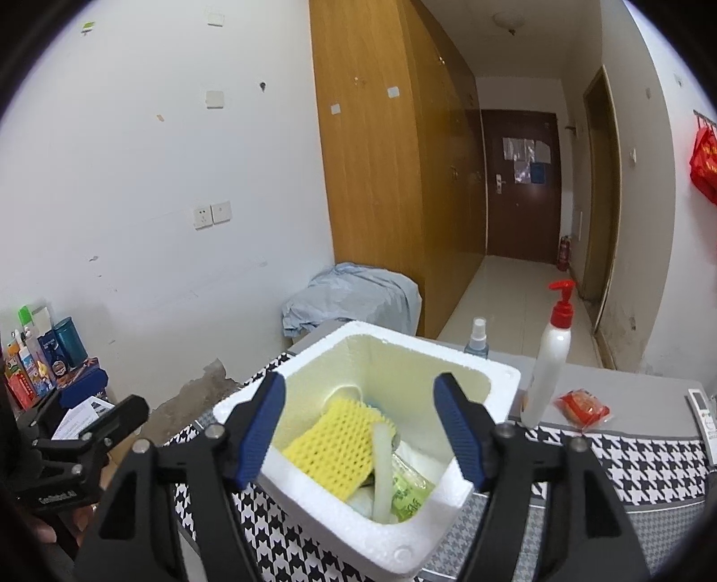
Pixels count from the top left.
Query: distance from camera to the surface at (347, 258) in cm? Round it. Answer in JSON.
Result: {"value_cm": 166}
Query: What depth would a depth sensor at the camera report for the surface at (209, 398) in cm? Round it. Answer in JSON.
Result: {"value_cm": 108}
Query: Find which of the surface at (500, 368) and the surface at (269, 122) lies farther from the camera. Answer in JSON.
Result: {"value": "surface at (269, 122)"}
Query: At what distance from the camera does the surface at (557, 128) appear in cm? Round it. Answer in JSON.
Result: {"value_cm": 222}
Query: Could you estimate how much farther the surface at (423, 251) is from the camera than the surface at (179, 329) in cm? Round it. Answer in JSON.
Result: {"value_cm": 44}
Query: I want to know how far the surface at (179, 329) is from the surface at (423, 251). (Unit: cm) Round it. Answer in JSON.
Result: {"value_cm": 121}
Query: Any idea how far the surface at (557, 128) is from the surface at (347, 258) in cm? Round it. Answer in JSON.
Result: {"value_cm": 326}
Query: How far apart are the surface at (209, 398) and the surface at (269, 122) in real space, point to point in cm? Round it. Answer in JSON.
Result: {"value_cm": 136}
